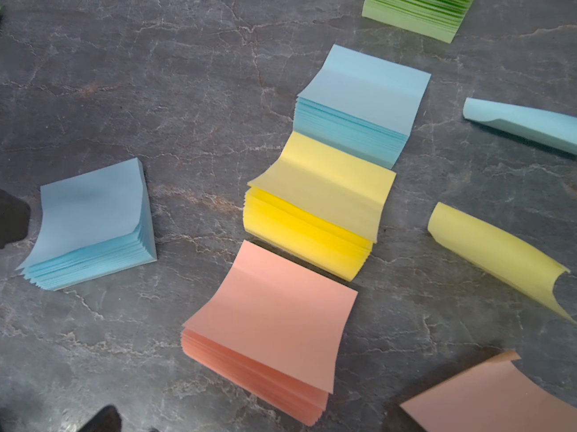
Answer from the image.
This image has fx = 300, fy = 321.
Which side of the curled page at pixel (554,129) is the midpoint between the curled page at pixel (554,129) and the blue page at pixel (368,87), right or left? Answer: left
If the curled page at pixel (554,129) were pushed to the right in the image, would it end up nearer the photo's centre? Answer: no
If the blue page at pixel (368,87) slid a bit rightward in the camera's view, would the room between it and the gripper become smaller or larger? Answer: larger
